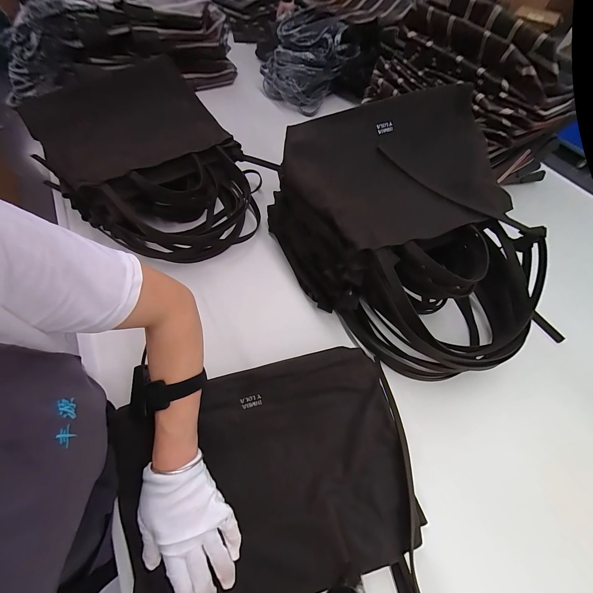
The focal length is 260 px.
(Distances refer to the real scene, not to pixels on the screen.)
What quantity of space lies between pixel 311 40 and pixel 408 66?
1.550 feet

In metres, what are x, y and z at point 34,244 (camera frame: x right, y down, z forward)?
(-0.180, -0.035, 0.179)

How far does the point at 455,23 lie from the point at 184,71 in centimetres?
83.1

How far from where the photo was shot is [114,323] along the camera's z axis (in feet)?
0.829

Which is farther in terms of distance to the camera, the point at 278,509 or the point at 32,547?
the point at 278,509

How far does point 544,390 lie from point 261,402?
2.093 ft

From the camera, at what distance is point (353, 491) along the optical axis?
1.234 ft

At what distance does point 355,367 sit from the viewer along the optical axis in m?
0.422

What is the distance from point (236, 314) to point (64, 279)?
362mm

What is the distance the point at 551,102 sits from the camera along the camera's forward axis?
2.029ft

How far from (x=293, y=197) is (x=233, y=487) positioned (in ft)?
1.609

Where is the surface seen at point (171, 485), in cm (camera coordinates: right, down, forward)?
(-15.3, 23.0, 31.8)

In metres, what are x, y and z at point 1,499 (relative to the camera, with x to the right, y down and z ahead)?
(-0.190, 0.131, 0.168)

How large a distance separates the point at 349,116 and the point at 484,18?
1.845ft

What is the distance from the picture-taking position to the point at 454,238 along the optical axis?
1.632 feet

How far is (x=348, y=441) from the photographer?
1.327ft

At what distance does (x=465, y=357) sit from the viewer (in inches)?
17.15

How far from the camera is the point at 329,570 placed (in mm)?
327

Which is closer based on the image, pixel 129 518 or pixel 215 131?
pixel 129 518

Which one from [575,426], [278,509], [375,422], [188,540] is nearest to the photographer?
[188,540]

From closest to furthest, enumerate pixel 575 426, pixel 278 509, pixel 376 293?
pixel 278 509 → pixel 376 293 → pixel 575 426

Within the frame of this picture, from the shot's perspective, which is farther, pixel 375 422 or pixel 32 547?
pixel 375 422

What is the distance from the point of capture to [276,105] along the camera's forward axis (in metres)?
1.017
